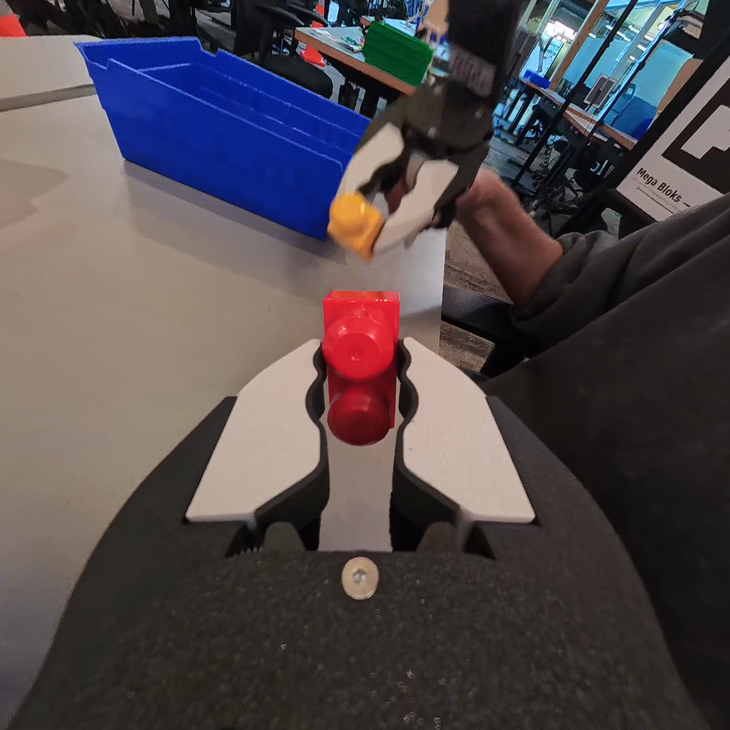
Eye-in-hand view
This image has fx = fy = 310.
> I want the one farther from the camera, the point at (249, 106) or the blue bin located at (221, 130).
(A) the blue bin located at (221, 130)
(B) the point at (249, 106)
(B) the point at (249, 106)
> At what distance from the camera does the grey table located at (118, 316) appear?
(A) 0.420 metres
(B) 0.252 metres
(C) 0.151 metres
(B) 0.252 metres
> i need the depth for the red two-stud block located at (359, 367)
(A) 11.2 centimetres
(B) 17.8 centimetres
(A) 11.2 centimetres
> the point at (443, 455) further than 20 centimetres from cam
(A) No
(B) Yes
(A) No
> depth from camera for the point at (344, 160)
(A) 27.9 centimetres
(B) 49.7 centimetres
(B) 49.7 centimetres
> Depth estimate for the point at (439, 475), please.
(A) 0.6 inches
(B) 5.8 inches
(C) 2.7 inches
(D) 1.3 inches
(C) 2.7 inches
